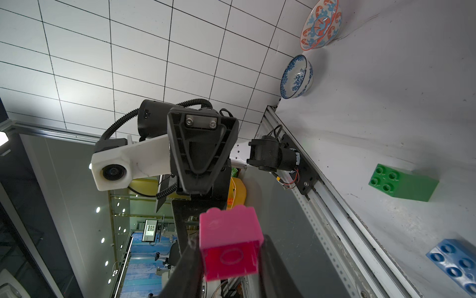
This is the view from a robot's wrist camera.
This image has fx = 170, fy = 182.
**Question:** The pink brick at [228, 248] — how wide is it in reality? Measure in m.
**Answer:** Just about 0.030 m.

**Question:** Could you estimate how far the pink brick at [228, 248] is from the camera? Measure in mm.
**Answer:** Approximately 76 mm.

